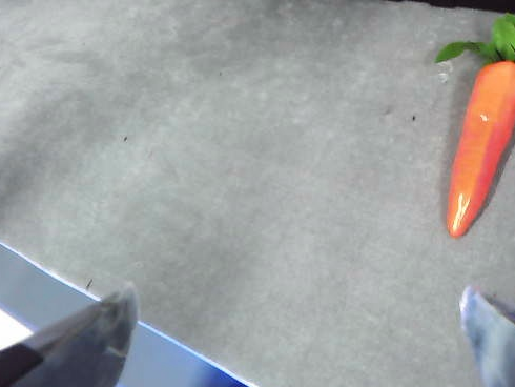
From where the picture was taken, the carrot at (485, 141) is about 35.4 centimeters away.
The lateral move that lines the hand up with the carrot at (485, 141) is 13.6 centimeters right.
